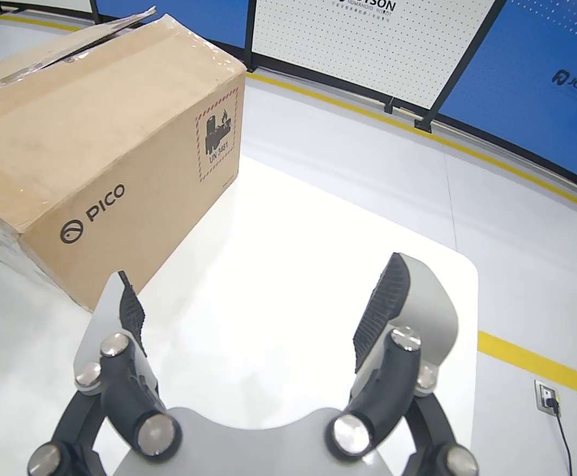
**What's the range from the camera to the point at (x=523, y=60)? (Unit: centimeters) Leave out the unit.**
164

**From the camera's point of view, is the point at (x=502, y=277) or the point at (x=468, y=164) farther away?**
point at (x=468, y=164)

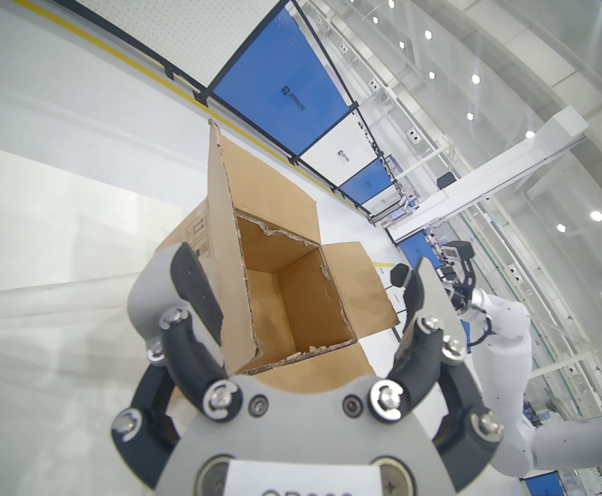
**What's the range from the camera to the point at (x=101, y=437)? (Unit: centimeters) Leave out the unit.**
23

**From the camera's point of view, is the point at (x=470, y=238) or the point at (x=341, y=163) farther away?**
point at (x=470, y=238)

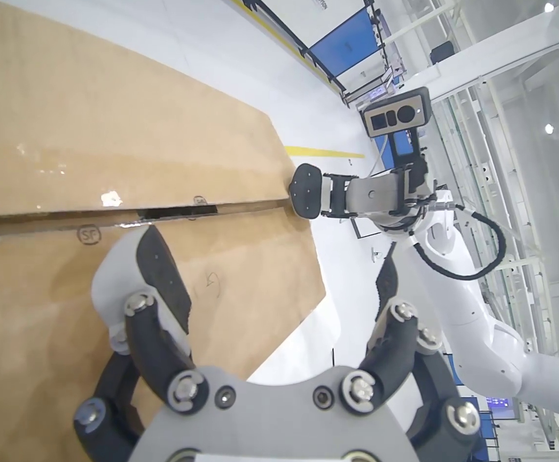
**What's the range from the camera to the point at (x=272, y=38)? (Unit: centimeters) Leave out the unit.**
253

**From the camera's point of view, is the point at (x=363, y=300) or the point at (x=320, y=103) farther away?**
point at (x=320, y=103)

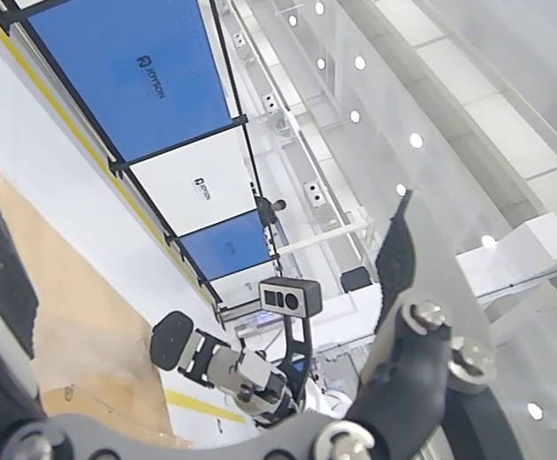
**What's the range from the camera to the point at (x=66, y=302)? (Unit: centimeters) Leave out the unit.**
30

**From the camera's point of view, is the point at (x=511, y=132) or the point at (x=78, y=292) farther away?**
point at (x=511, y=132)

